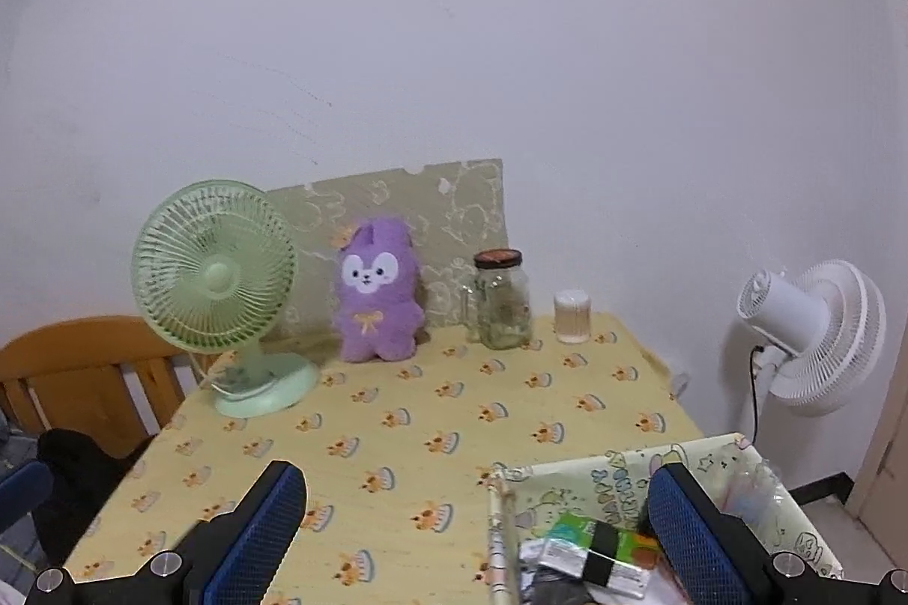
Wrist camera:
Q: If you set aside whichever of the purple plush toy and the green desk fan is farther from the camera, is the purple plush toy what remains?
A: no
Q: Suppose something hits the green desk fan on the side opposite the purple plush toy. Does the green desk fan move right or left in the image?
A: right
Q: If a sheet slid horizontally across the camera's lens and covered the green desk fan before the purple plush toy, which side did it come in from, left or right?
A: left
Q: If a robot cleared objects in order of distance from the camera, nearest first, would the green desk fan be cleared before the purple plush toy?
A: yes
